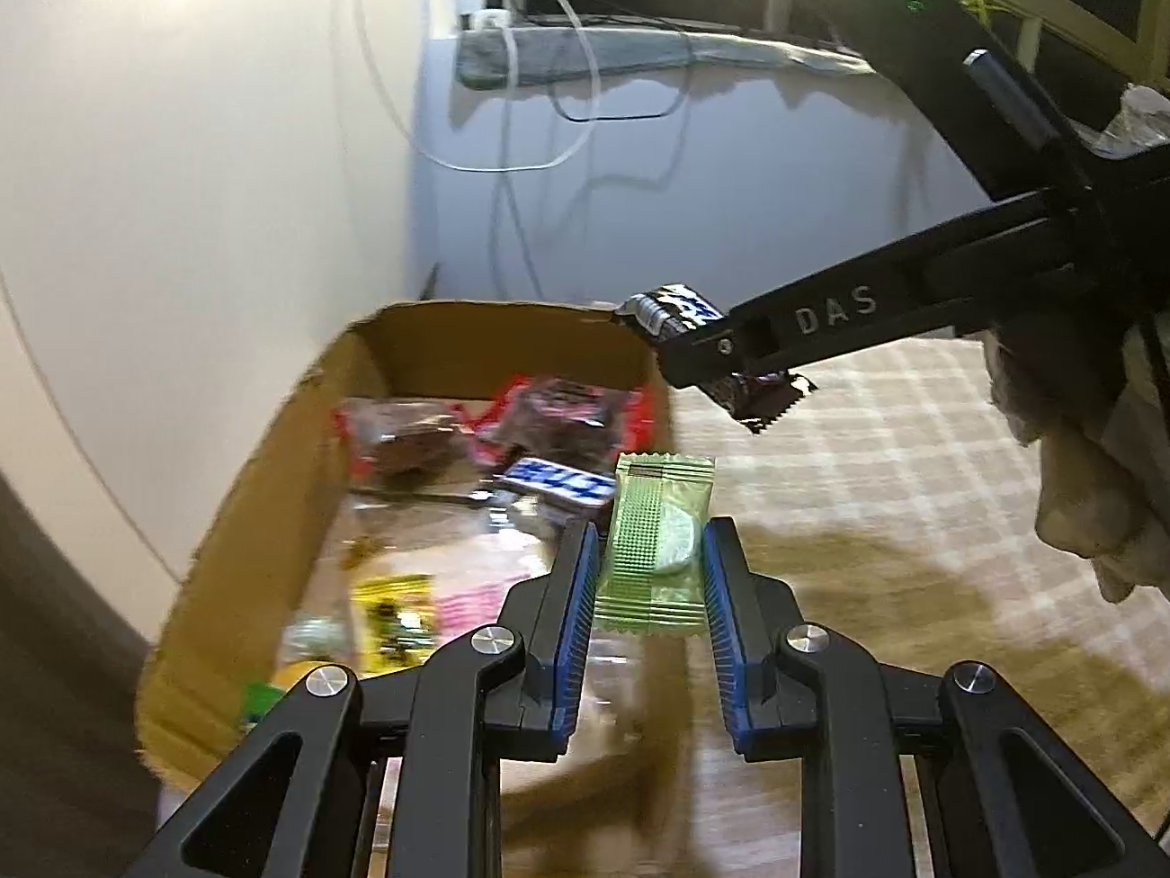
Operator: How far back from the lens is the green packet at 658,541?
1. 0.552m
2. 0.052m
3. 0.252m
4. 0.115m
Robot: 4.
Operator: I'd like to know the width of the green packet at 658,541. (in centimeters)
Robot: 2.0cm
